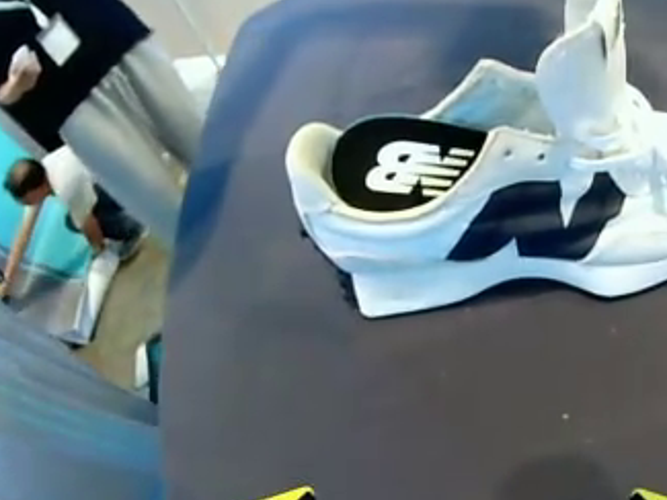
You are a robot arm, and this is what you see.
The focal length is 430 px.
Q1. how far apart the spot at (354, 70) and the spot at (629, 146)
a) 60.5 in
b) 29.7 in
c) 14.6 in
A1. c) 14.6 in

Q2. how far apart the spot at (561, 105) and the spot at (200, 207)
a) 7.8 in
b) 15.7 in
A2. b) 15.7 in

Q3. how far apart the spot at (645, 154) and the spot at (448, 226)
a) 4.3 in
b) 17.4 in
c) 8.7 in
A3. a) 4.3 in

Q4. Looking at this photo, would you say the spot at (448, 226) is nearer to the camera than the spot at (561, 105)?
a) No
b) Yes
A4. a) No

